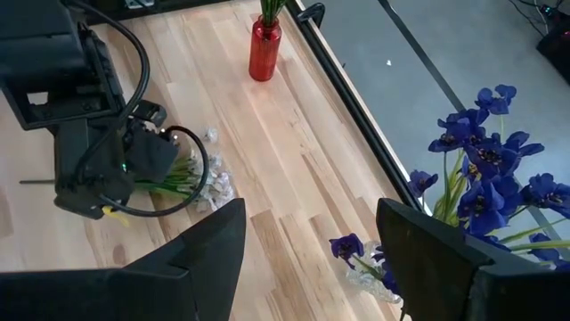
(1) What are the coordinates, in cm, of the yellow tag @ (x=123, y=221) in a camera-centered frame with axes x right, y down, z forward?
Solution: (-25.8, 9.3, 44.2)
(2) Vector, fingertips to the red vase, camera axes x right, y down, z forward, cm.
Solution: (-5.3, -23.3, 38.1)
